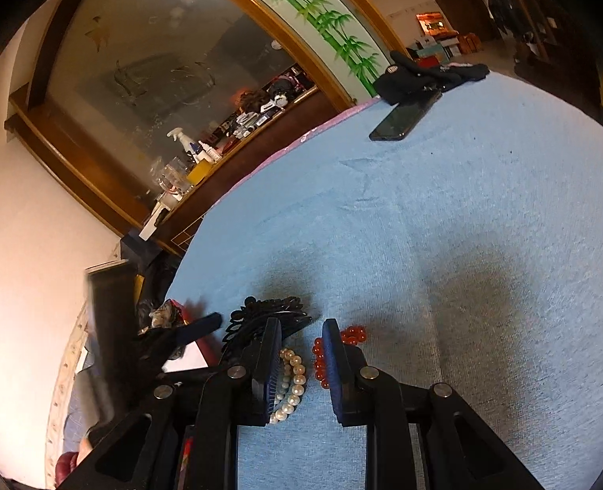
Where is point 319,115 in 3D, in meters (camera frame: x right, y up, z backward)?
(0.058, 0.409, -0.687)

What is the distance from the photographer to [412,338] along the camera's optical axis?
0.150 meters

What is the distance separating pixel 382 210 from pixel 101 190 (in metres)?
1.510

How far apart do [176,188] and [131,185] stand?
1.905 feet

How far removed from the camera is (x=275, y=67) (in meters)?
0.693

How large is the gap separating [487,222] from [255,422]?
210mm

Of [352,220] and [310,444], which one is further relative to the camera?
[352,220]

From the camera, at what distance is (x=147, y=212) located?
1.270m

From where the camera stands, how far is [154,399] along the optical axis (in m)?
0.056

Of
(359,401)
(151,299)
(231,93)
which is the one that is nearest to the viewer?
(359,401)

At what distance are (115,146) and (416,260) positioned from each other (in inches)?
58.95

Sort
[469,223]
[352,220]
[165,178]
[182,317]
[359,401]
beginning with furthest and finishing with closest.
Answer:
[165,178], [182,317], [352,220], [469,223], [359,401]

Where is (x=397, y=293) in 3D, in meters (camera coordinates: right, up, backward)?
(0.077, -0.038, -0.182)

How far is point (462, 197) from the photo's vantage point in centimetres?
19.1

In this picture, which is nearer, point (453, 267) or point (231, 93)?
point (453, 267)

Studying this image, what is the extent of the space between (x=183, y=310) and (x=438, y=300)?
0.383 meters

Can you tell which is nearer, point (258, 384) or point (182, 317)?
point (258, 384)

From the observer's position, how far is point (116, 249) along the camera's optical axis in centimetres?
144.8

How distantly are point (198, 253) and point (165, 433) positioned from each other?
57.5cm

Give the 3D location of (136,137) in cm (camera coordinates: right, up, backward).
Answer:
(-83.4, 56.6, -94.3)

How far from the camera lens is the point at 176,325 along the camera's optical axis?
1.070 feet

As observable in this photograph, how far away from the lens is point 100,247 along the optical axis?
134.0 cm

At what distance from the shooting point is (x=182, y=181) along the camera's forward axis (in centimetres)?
92.2
